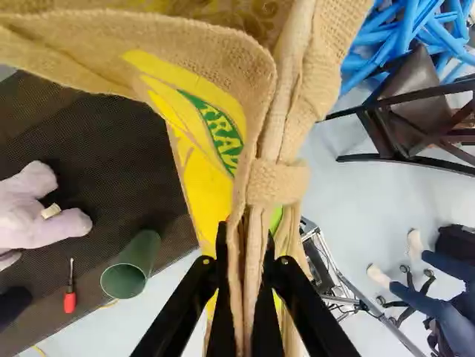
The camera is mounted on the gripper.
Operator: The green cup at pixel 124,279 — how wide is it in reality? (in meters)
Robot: 0.085m
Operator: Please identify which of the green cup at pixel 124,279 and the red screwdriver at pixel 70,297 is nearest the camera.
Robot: the green cup
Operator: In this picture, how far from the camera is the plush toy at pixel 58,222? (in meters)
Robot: 0.400m
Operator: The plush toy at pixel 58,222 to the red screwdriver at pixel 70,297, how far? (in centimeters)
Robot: 26.0cm
